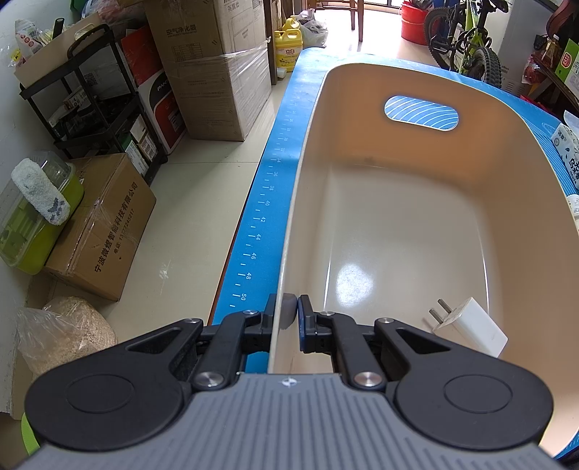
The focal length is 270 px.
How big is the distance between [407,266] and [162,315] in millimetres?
661

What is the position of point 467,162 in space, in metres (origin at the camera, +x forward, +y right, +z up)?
(0.248, 0.197, 0.083)

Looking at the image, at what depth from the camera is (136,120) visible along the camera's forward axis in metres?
0.74

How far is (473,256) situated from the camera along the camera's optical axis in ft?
0.73

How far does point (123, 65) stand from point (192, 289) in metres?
0.72

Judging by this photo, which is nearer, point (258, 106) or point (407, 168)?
point (407, 168)

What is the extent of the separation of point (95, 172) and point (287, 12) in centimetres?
151.9

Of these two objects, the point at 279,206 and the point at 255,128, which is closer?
the point at 279,206

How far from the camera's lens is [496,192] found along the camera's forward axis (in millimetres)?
222

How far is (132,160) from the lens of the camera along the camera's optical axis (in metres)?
0.77

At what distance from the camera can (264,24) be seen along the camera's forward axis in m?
0.83

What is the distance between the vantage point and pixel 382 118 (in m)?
0.24

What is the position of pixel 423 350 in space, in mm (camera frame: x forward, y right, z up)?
(73, 42, -36)

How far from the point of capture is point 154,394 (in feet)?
0.16

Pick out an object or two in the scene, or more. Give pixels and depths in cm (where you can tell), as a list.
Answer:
- black rack (94, 97)
- bicycle (466, 39): 61.0 cm
- blue mat (261, 216): 25.1 cm
- beige plastic bin (311, 152)
- white plug charger (474, 327): 15.5 cm

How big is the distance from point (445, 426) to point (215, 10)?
0.84 metres

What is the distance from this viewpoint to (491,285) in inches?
8.07
